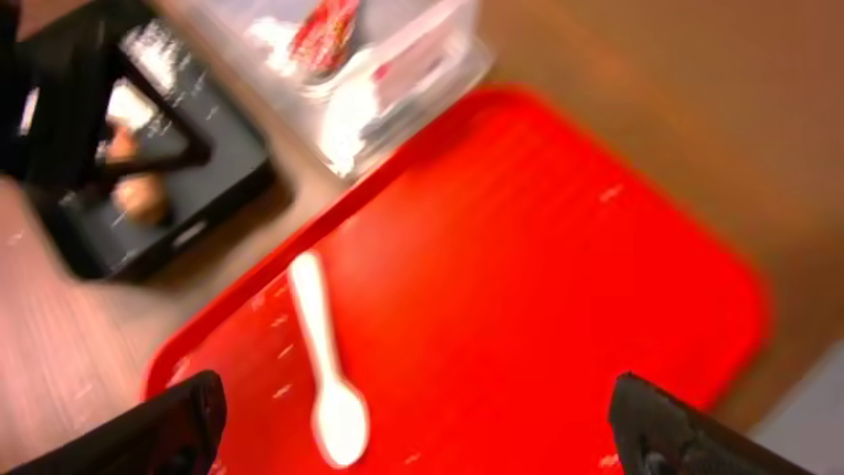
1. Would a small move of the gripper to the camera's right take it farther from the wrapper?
yes
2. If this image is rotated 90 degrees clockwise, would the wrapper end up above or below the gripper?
above
